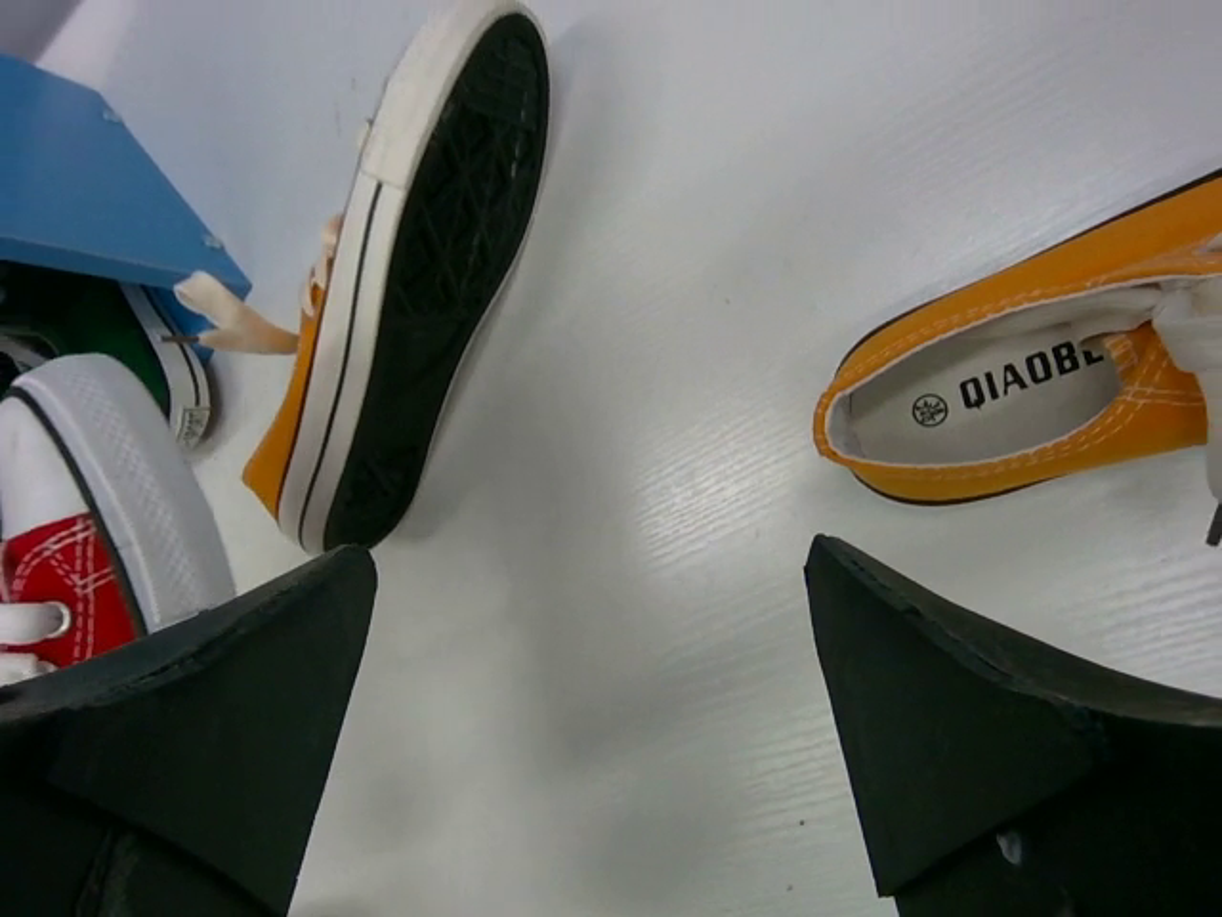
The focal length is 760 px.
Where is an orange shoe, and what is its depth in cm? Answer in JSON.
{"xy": [1066, 363], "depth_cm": 23.2}
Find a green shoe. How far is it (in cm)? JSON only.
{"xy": [58, 314], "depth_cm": 39.4}
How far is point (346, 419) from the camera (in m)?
0.270
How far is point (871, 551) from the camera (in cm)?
27.5
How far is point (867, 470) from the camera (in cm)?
22.8
